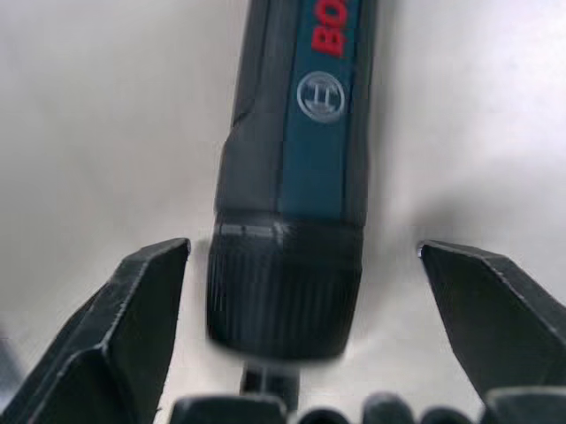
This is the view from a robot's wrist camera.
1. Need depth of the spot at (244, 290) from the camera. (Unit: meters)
0.083
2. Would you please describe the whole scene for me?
A black and dark teal handheld power tool with red lettering and a round logo lies on a pale, smooth surface. Its ribbed black collar and narrow tip point toward the bottom of the view. Dark gripper fingers reach in from the lower left and lower right.
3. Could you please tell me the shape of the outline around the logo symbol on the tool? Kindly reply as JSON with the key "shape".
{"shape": "circle"}
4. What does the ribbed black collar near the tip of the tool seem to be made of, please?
Black plastic
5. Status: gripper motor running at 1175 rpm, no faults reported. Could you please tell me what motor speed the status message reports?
1175 rpm
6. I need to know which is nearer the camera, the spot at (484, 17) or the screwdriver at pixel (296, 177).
screwdriver at pixel (296, 177)
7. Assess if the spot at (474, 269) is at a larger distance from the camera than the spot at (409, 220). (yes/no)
No.
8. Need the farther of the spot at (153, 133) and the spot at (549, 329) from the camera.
spot at (153, 133)
